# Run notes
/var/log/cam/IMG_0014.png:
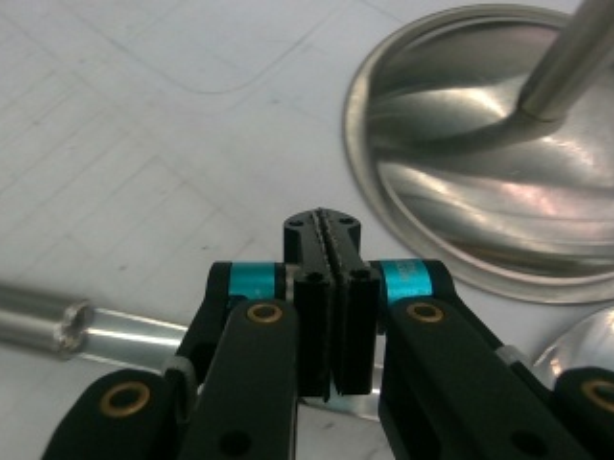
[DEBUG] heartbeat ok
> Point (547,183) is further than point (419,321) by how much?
0.097 m.
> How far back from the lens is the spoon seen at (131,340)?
0.145 m.
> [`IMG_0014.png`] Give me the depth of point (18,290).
0.151 m.
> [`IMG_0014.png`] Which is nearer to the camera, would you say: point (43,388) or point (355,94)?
Point (43,388).
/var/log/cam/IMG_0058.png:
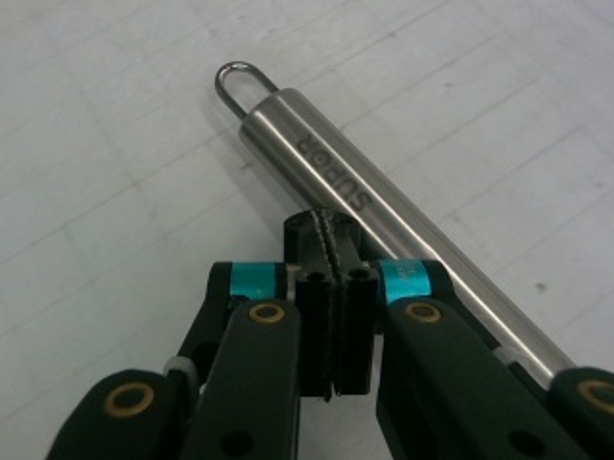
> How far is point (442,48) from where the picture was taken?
0.136 m.
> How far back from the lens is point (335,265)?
0.079 m.
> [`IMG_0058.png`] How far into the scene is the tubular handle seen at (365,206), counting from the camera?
0.096 m.
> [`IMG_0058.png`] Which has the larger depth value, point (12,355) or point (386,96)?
Point (386,96).
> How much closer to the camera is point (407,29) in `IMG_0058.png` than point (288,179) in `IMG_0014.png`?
0.034 m.
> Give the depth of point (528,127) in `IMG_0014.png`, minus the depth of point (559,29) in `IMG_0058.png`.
0.036 m.
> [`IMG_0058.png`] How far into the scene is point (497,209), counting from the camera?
0.120 m.
